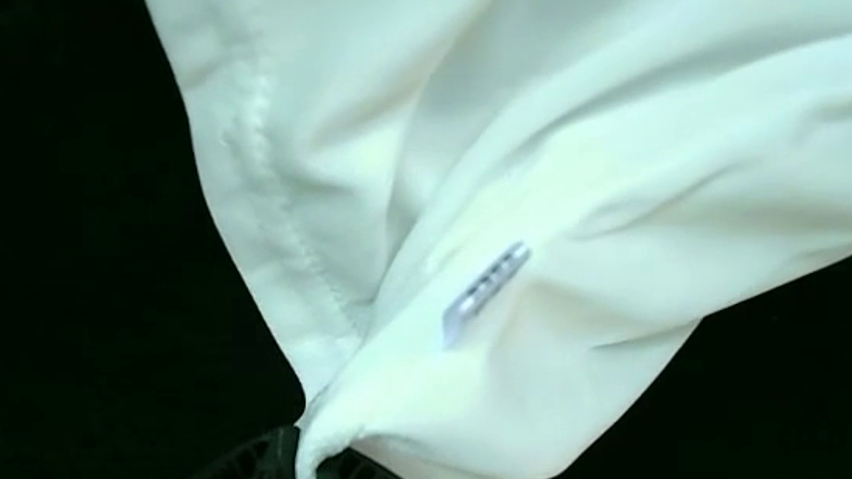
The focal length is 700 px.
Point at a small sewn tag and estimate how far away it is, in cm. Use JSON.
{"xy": [484, 292], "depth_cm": 13.7}
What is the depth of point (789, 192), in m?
0.140
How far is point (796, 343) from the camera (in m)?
0.174
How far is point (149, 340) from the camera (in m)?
0.166
